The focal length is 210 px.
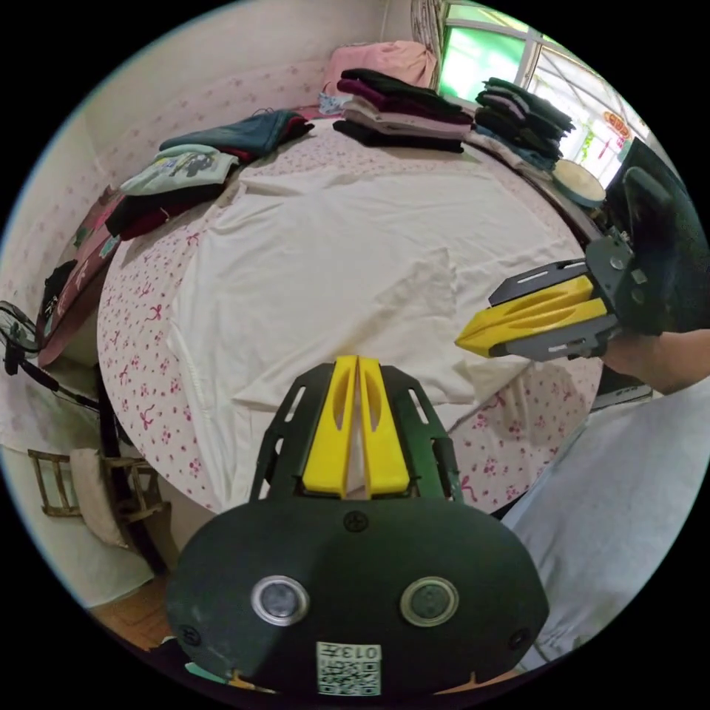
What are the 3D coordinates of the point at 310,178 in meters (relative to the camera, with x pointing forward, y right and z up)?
(0.285, -0.085, 0.326)

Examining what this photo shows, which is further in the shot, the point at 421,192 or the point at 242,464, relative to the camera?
the point at 421,192

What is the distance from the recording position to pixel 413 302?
20.0 centimetres

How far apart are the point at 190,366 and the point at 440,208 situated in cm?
40.5

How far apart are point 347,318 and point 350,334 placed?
0.018 m

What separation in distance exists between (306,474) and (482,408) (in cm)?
17.7

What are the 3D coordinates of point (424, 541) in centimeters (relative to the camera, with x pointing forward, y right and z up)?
(3.9, 1.7, -4.7)

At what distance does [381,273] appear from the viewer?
0.213 metres

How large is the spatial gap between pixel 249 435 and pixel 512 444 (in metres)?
0.246

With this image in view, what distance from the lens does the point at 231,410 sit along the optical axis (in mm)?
159

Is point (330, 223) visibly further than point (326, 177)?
No

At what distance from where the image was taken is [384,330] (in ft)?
0.618

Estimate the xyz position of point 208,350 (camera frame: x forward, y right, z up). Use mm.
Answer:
(175, -149, 9)

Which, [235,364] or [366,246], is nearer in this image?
[235,364]

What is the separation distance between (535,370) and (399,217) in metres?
0.266

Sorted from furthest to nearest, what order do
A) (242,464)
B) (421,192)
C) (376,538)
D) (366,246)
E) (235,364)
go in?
(421,192) > (366,246) > (235,364) > (242,464) > (376,538)

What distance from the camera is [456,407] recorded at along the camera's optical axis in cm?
16.7

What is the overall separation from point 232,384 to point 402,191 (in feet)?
1.229

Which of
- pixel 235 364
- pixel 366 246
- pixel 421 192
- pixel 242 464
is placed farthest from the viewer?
pixel 421 192

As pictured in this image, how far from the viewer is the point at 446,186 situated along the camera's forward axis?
30.1cm

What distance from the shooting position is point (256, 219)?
9.56 inches

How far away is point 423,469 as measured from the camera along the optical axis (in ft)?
0.205

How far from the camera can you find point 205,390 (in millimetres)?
163
